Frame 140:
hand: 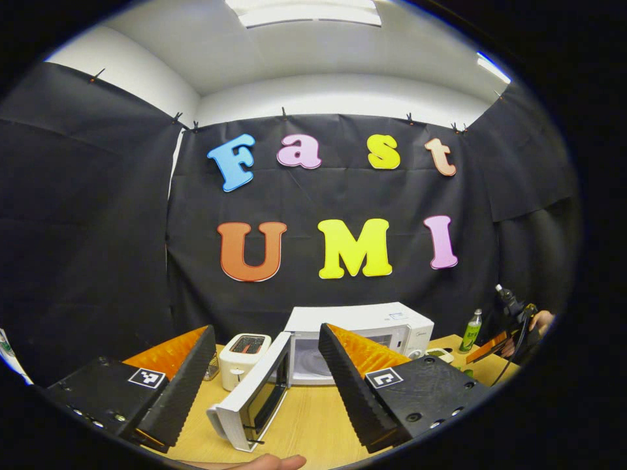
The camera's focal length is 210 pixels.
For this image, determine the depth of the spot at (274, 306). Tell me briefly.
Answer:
Around 0.817 m.
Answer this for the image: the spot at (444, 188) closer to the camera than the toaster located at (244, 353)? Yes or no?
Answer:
No
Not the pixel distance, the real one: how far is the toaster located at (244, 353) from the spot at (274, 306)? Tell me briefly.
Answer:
approx 0.387 m
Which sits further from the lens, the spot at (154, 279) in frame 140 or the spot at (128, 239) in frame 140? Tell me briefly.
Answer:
The spot at (154, 279) in frame 140 is deeper.
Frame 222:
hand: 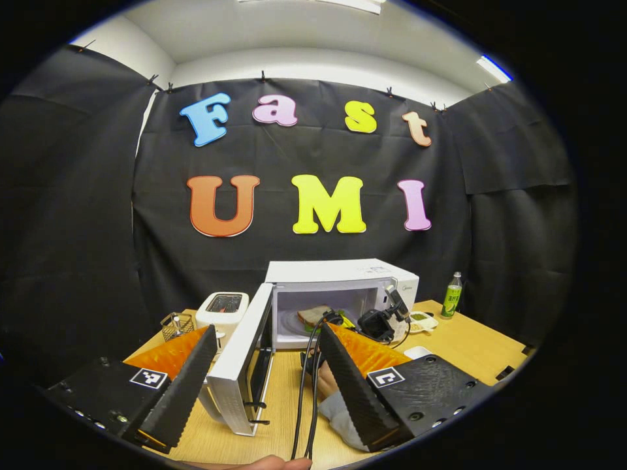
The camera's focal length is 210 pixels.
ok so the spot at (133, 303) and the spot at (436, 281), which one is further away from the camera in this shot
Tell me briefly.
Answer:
The spot at (436, 281) is more distant.
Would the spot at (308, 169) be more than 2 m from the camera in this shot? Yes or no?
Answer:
No
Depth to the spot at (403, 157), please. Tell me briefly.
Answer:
About 0.943 m from the camera.
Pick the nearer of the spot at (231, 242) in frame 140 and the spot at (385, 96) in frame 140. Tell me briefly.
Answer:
The spot at (231, 242) in frame 140, I think.
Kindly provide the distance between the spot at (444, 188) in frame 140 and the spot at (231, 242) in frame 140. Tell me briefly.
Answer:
1.103 m or so.
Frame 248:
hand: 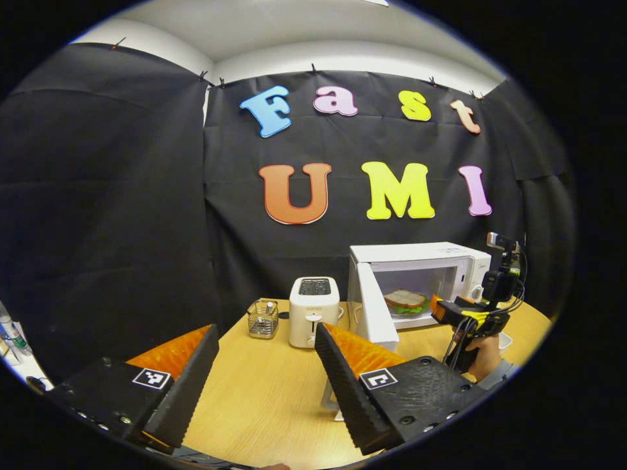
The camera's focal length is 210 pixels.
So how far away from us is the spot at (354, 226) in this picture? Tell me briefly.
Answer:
Roughly 0.870 m from the viewpoint.
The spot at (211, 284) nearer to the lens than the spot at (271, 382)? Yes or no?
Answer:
No
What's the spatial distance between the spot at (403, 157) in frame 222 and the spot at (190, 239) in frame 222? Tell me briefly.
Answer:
Estimated: 1.101 m.
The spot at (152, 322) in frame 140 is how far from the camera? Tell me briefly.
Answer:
The depth is 0.631 m.
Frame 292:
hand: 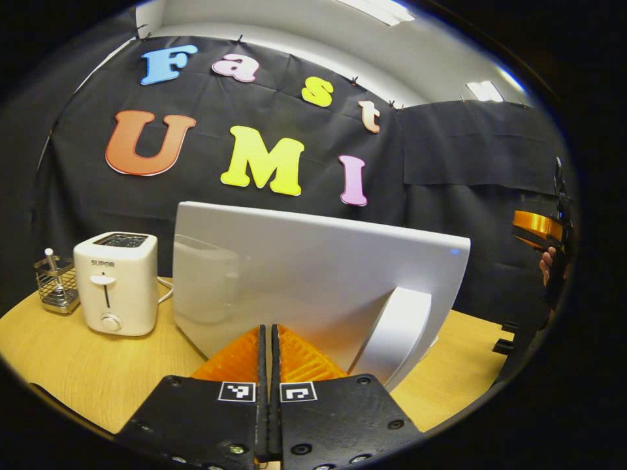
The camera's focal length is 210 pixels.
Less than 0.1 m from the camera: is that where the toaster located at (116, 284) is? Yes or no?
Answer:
No
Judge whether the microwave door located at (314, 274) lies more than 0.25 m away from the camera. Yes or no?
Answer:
No
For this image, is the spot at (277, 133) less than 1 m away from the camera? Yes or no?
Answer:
Yes
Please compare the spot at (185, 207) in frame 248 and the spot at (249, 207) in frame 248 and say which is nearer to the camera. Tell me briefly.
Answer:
The spot at (185, 207) in frame 248 is closer.
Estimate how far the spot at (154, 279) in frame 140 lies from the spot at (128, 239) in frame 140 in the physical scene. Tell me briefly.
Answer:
That's roughly 0.233 m.
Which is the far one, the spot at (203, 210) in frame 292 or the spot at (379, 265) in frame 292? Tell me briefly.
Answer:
The spot at (203, 210) in frame 292 is farther.
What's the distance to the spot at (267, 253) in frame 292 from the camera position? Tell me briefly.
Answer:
Around 0.160 m.
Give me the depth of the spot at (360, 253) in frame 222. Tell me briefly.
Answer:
Depth: 0.911 m.
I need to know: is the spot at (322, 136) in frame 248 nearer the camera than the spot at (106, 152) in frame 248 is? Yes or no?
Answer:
No
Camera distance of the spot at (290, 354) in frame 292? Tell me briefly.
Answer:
0.102 m.
